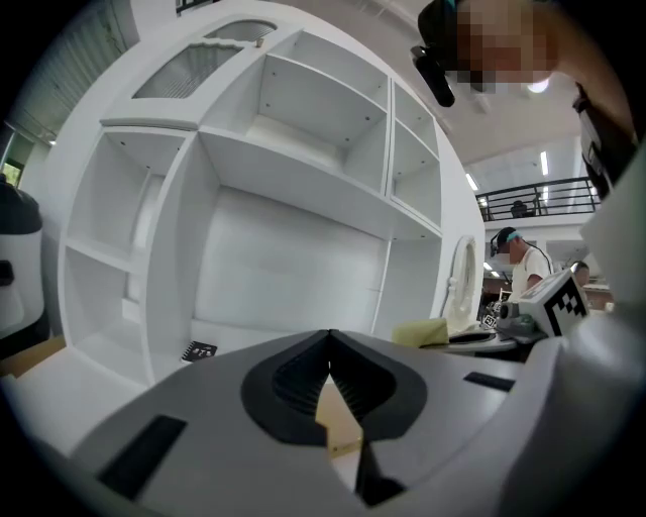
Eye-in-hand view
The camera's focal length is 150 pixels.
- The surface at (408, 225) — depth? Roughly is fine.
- 17 in
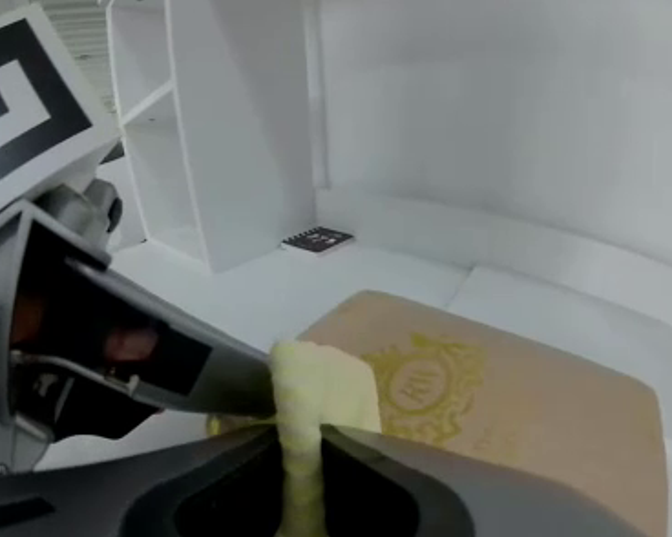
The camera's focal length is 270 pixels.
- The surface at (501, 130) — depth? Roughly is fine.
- 12 in
